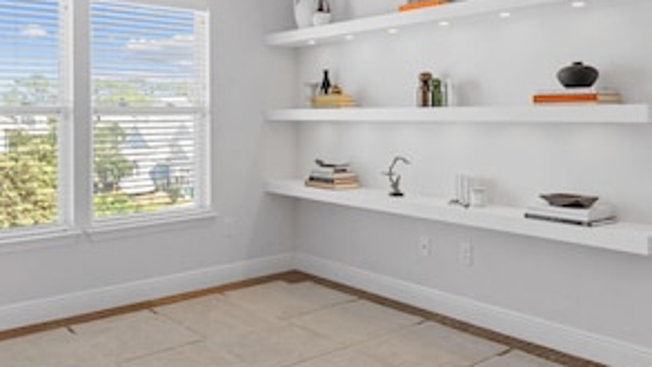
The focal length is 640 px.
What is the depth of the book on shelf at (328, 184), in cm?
464.5
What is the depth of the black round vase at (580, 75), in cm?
321.3
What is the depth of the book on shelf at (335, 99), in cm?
477.0
